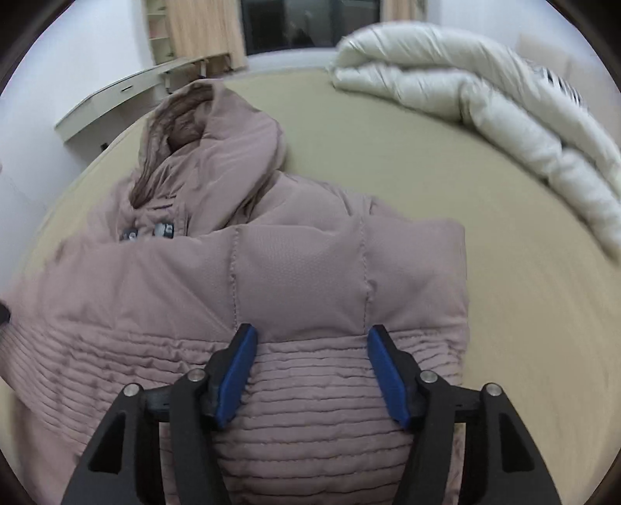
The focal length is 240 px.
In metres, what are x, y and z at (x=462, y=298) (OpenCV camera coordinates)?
(0.089, 0.019, 0.119)

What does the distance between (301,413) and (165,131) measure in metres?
0.402

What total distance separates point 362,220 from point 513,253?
0.210 meters

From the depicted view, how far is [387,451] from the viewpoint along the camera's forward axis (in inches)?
2.61

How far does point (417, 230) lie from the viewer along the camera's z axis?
13.5cm

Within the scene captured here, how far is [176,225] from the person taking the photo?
0.207m

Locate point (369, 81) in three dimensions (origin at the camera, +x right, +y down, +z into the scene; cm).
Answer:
(16.3, -52.3, 50.3)

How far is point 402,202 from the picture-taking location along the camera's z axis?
0.831ft

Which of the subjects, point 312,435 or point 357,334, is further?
point 357,334

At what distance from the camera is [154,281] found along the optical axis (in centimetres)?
12.8

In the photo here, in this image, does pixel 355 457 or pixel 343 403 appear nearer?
pixel 355 457

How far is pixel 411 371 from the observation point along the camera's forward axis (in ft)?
0.246

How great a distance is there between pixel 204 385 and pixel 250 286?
0.063m

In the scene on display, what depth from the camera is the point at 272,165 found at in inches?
8.42

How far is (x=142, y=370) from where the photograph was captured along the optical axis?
0.107 metres

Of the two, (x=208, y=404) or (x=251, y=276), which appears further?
(x=251, y=276)

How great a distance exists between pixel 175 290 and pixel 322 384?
100mm

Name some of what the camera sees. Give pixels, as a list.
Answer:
- dark window (306, 23)
- rolled white quilted duvet (484, 97)
